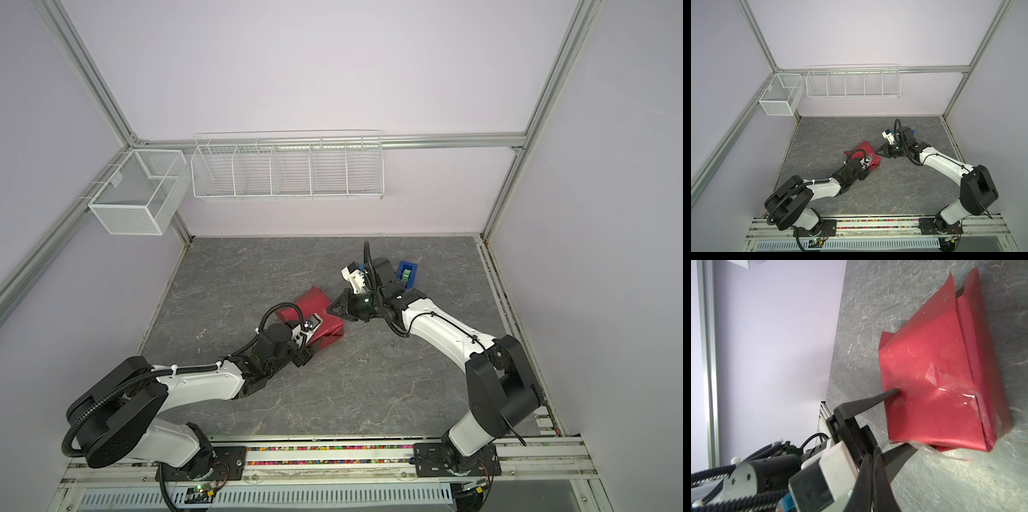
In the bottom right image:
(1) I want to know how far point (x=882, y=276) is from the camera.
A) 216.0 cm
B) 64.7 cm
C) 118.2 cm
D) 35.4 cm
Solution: D
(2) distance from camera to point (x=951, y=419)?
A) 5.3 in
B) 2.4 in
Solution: A
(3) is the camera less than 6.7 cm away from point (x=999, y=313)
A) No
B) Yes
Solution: A
